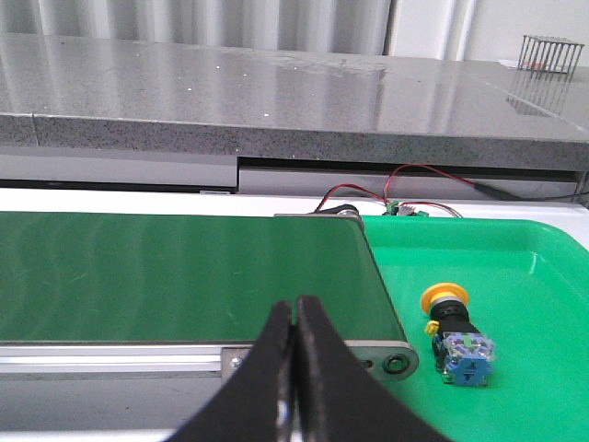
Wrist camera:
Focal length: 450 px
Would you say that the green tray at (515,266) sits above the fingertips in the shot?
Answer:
Yep.
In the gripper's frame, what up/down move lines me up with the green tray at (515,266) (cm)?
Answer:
Down by 14.5 centimetres.
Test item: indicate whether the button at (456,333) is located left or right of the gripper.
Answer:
Right.
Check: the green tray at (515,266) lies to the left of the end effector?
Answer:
Nope.
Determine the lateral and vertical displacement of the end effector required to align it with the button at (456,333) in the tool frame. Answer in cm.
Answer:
Right by 11.5 centimetres, down by 12.8 centimetres.
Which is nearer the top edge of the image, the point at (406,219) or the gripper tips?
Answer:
The point at (406,219).
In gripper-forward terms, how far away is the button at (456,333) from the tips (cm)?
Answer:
18.1 centimetres.
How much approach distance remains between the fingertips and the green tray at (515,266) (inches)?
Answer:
12.5 inches.
